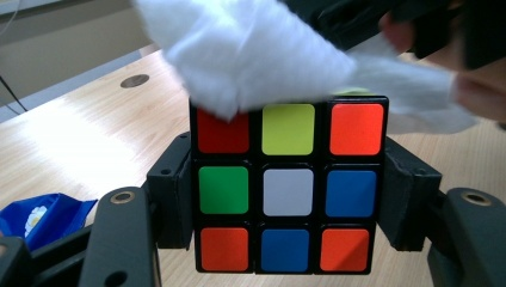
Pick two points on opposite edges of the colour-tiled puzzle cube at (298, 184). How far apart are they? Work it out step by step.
Real span ≈ 5.9 cm
Endpoints: (192, 184), (380, 184)
Apparent span = 380 - 192 = 188 px
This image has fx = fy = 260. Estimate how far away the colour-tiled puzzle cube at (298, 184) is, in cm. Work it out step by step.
Depth = focal length × real span / apparent span = 260 × 5.9 / 188 = 8.2 cm
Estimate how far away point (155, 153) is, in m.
0.281
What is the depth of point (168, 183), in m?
0.071
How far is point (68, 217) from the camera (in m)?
0.184
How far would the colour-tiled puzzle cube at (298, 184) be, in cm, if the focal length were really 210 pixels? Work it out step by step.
Depth = focal length × real span / apparent span = 210 × 5.9 / 188 = 6.6 cm
